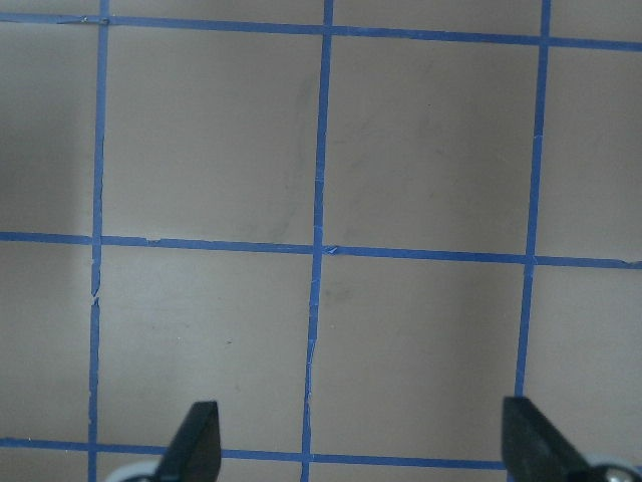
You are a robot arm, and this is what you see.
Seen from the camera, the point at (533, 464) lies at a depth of twelve centimetres.
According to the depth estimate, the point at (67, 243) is fifty-one centimetres from the camera.
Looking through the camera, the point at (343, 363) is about fifty-two centimetres away.
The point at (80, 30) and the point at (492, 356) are fifty-eight centimetres apart.
